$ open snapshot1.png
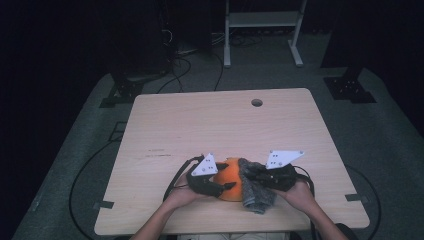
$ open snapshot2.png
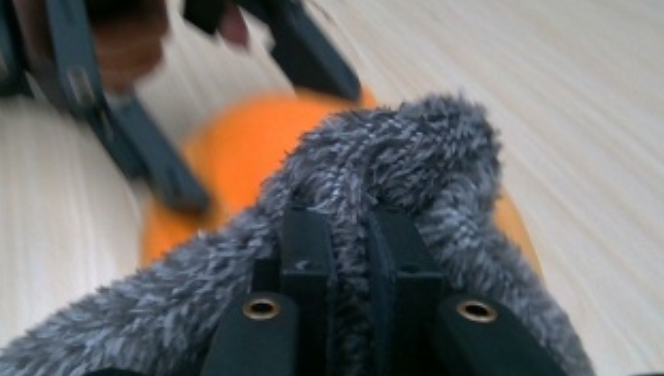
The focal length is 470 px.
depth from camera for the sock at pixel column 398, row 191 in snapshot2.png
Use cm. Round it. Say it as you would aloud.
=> Ten centimetres.
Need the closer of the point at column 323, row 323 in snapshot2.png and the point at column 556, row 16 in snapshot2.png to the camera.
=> The point at column 323, row 323 in snapshot2.png.
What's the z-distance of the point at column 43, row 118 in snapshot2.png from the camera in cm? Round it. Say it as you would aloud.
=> Twenty-seven centimetres.
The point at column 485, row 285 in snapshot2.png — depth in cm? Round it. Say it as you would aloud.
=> Nine centimetres.
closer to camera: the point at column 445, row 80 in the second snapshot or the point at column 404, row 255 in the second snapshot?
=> The point at column 404, row 255 in the second snapshot.
